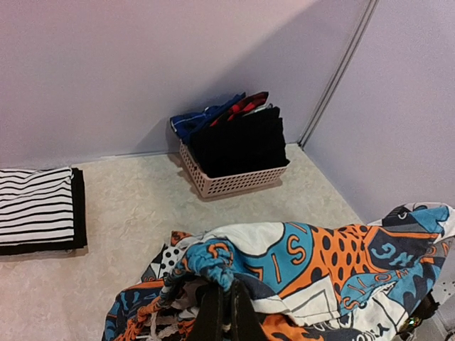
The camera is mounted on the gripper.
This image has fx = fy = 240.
Q: Is there more horizontal room between the striped garment located at 41,202 and the right edge of the photo than between it and the left edge?
A: Yes
Q: Would shoving the striped garment located at 41,202 leftward bring it closer to the middle of the picture?
A: No
